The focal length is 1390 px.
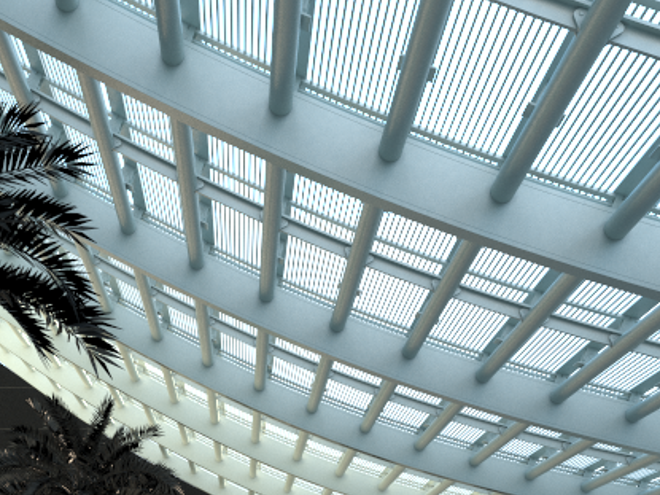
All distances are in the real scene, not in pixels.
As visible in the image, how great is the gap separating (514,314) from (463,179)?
3.34 metres

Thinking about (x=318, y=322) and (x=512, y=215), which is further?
(x=318, y=322)

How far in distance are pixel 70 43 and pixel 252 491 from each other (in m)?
24.6

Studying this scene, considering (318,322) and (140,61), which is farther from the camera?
(318,322)

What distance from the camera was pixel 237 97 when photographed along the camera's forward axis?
11755 mm

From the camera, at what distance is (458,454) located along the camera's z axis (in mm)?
23308

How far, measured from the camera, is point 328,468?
95.7 feet

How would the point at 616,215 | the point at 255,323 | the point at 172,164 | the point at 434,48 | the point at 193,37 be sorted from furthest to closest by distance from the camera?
the point at 255,323, the point at 172,164, the point at 193,37, the point at 616,215, the point at 434,48

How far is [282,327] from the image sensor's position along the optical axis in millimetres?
17494

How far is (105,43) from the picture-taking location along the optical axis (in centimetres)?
1181

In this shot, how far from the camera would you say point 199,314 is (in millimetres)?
19910

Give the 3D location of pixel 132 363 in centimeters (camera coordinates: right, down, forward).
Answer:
(-392, 225, 2782)

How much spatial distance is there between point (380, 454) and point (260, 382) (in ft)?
7.94

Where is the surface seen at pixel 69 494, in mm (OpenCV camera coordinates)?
(-5712, 5271, 29929)

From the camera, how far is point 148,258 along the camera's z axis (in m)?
17.6

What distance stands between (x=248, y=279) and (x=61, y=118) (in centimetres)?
364

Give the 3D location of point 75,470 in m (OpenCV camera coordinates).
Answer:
(-7.67, 6.55, 41.35)

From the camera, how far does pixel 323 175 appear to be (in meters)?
11.6

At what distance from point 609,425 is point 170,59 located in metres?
8.28

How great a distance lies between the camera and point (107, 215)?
1775 cm

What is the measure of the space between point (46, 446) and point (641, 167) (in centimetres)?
1997

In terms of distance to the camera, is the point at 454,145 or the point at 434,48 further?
the point at 454,145

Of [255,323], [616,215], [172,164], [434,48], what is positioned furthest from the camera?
[255,323]
